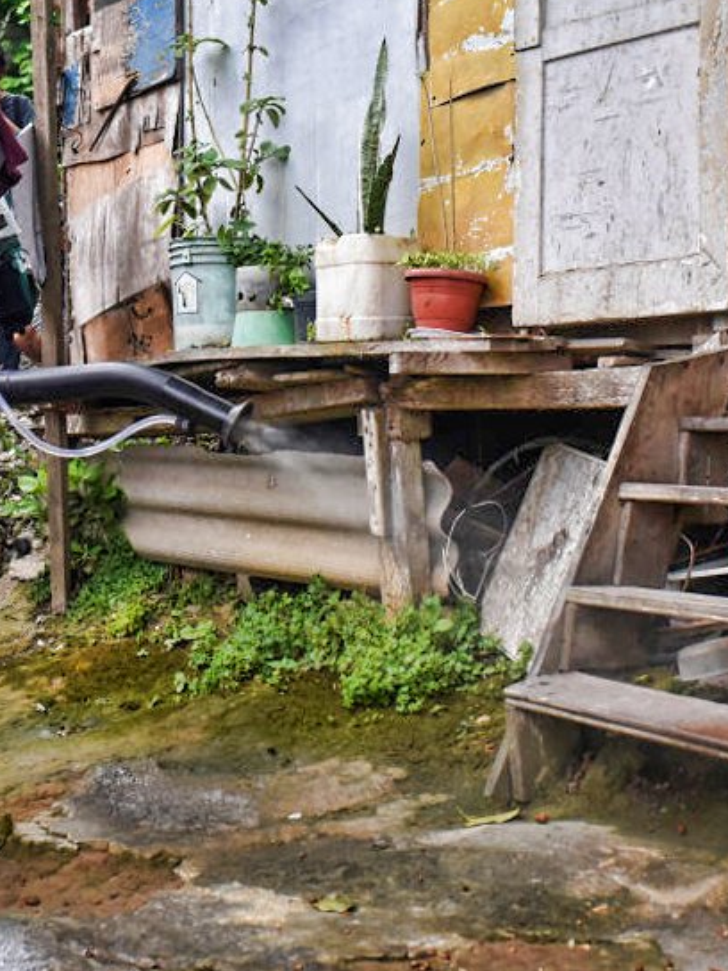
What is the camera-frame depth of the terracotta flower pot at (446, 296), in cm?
525.0
